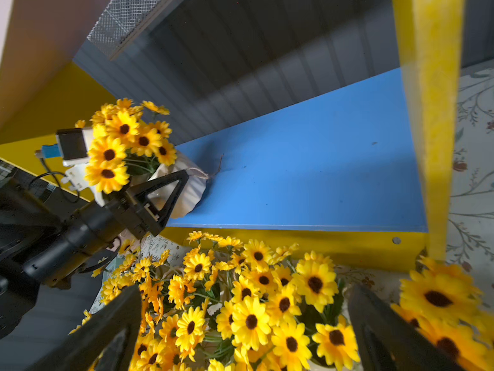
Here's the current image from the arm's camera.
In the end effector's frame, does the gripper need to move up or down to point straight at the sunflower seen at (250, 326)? The gripper should go down.
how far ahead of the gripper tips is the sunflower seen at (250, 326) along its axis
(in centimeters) Still 5.7 cm.
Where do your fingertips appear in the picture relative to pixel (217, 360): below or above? The fingertips appear above pixel (217, 360) in the picture.
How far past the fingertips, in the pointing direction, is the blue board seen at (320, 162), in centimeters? I'd say 18.6 cm.
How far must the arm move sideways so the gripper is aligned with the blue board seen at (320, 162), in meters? About 0.088 m to the right, I think.
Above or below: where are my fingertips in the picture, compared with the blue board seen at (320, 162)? In the picture, the fingertips are below the blue board seen at (320, 162).
